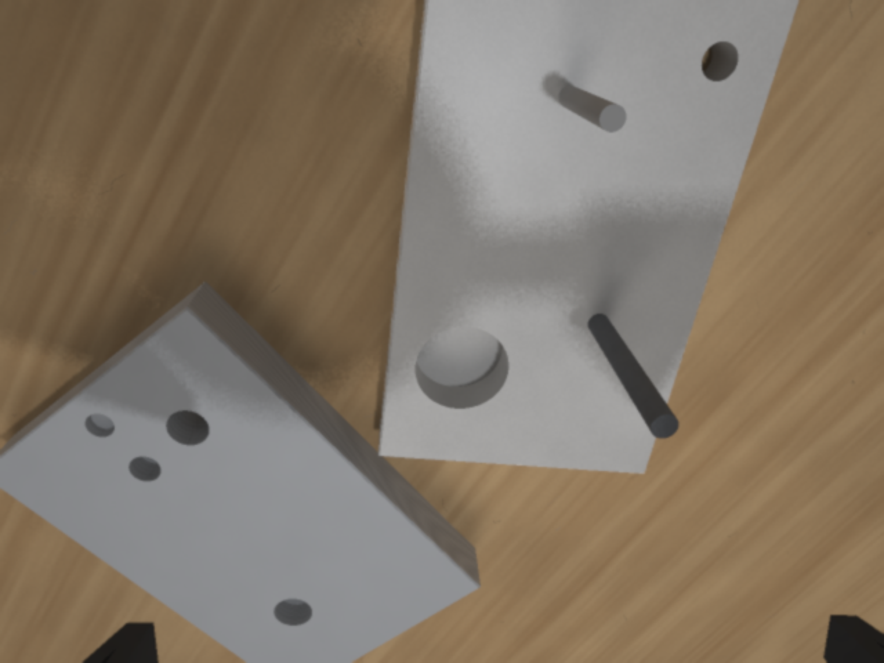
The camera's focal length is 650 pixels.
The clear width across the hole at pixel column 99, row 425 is 7 millimetres.
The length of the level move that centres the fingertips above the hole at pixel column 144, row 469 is 83 millimetres.
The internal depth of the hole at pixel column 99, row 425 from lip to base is 4 millimetres.
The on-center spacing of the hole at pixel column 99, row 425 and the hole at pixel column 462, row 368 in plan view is 91 millimetres.
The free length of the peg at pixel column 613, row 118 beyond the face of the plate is 31 millimetres.
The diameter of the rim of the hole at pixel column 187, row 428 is 11 millimetres.
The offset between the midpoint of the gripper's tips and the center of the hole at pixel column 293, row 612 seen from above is 85 millimetres.
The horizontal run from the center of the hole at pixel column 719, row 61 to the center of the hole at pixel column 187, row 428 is 148 millimetres.
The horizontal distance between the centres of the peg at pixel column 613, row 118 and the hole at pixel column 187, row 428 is 119 millimetres.
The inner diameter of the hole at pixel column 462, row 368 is 24 millimetres.
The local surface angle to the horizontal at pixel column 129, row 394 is 0°.
